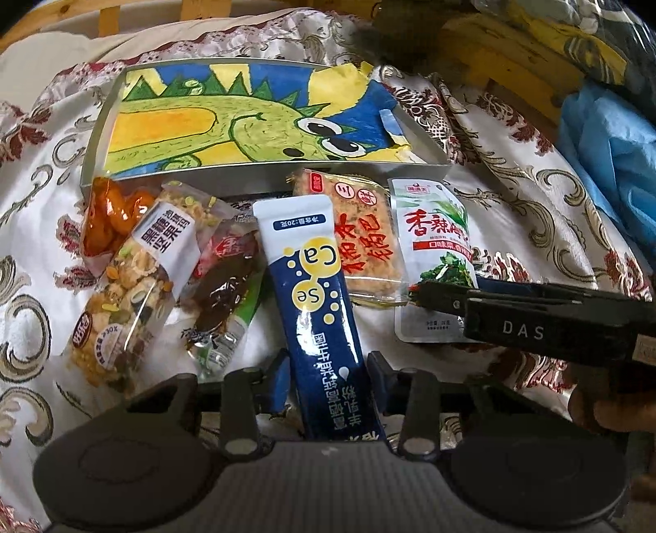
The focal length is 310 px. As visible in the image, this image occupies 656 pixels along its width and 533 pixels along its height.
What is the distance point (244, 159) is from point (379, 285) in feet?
0.552

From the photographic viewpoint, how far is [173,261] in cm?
15.0

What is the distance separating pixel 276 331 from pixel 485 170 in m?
0.350

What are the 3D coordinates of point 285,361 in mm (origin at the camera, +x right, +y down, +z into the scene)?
(-20, 33, 128)

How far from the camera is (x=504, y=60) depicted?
36.1 cm

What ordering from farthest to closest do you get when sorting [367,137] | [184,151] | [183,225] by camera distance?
1. [367,137]
2. [184,151]
3. [183,225]

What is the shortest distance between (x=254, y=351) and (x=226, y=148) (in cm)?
19.6

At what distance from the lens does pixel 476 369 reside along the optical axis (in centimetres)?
18.5

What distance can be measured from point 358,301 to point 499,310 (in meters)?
0.087

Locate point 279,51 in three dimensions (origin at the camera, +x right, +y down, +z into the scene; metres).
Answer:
(-0.093, -0.422, 0.426)

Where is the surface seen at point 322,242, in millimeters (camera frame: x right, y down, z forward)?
(-4, -22, 162)

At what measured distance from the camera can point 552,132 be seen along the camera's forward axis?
1.145 feet

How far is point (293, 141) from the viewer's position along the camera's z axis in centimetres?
29.3

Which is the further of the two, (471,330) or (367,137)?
(367,137)

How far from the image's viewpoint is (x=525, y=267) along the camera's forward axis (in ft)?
0.914

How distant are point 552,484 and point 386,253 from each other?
172mm

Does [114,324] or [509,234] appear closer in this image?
[114,324]

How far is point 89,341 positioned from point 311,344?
0.116 metres

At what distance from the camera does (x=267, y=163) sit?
0.213 m

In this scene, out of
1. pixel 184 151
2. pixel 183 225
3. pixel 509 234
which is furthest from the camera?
pixel 509 234

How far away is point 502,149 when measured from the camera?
0.334 metres

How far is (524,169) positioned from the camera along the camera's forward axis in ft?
1.094

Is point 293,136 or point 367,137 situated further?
point 367,137
